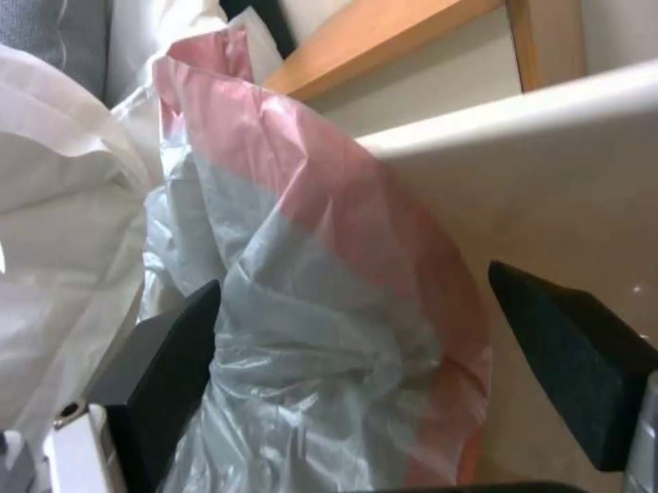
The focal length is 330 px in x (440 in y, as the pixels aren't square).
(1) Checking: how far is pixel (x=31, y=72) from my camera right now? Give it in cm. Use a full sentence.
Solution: The camera is separated from pixel (x=31, y=72) by 30.8 cm.
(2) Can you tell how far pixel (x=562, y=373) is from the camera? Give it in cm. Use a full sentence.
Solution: Pixel (x=562, y=373) appears at a camera distance of 8.9 cm.
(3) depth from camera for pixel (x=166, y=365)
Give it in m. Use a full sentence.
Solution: Measured from the camera, pixel (x=166, y=365) is 0.091 m away.
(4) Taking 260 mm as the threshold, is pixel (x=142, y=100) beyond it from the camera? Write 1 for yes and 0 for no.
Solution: 1
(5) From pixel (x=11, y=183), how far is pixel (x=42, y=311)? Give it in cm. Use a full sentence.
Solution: The 3D distance between pixel (x=11, y=183) and pixel (x=42, y=311) comes to 9.9 cm.
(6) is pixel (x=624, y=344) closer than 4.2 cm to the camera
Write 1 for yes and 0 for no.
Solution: 0
